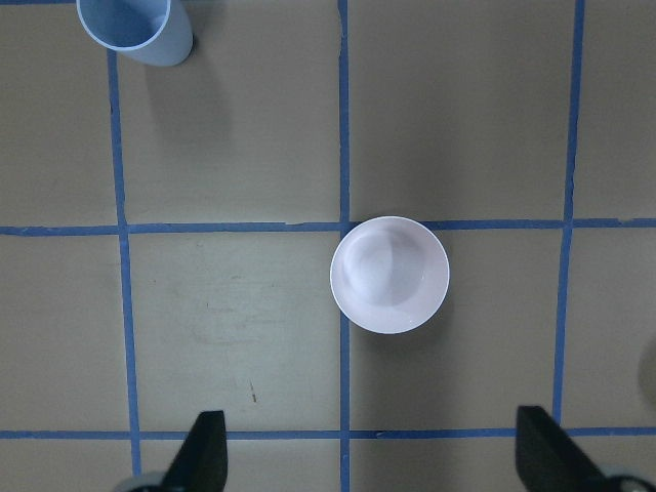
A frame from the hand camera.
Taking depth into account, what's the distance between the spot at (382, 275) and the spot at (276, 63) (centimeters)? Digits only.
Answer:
24.9
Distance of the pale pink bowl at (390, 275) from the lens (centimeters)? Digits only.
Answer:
51.6
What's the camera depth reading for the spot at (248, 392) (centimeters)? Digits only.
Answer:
53.5
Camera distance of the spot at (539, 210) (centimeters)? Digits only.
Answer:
50.9
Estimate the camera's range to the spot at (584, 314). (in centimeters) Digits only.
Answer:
52.2
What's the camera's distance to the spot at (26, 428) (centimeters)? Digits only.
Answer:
54.1
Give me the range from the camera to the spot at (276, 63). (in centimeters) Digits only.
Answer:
49.2
